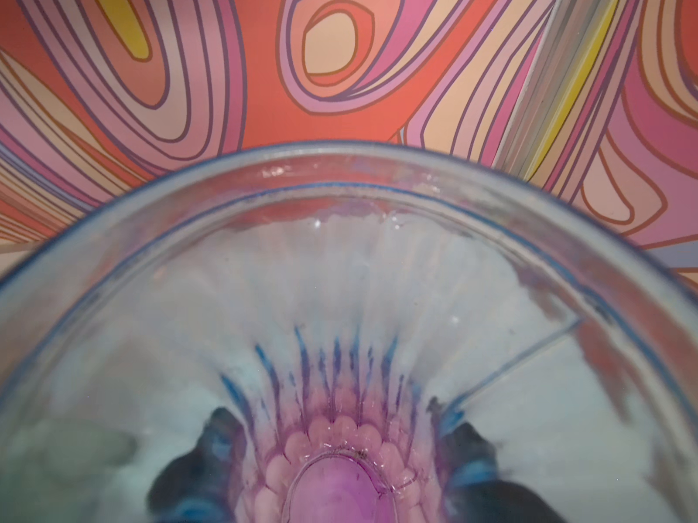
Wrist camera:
camera to the point at 463,133 longer than camera to the point at 267,22? Yes.
In this photo, does the point at 172,91 lie less than 74 centimetres from the point the shot was taken from? Yes.
At what distance from the camera does the point at 14,128 appear? Give it in cm. 31
Give the depth of the point at 162,86 relative to the camera. Give it in cm. 31
Report the depth value at the point at 251,39. Give it in cm. 30
